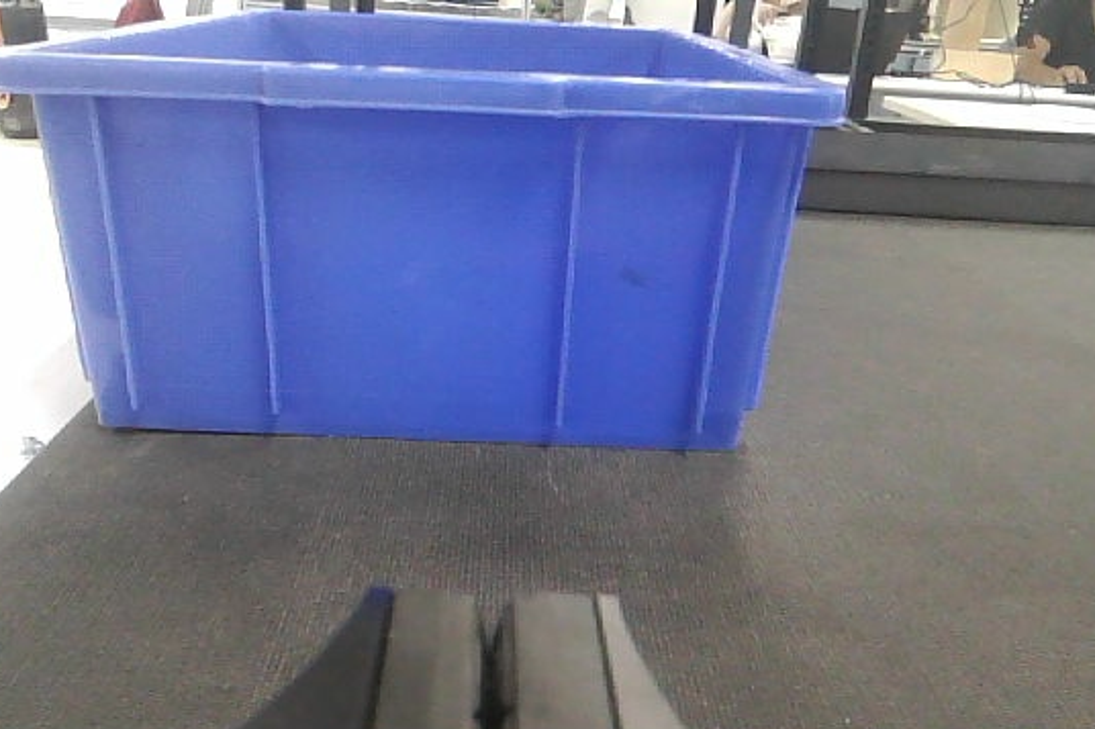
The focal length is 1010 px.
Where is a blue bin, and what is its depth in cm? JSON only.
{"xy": [407, 225], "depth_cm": 44.4}
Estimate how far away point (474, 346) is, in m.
0.470
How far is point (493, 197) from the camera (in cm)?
43.7
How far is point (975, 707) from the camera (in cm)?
32.6
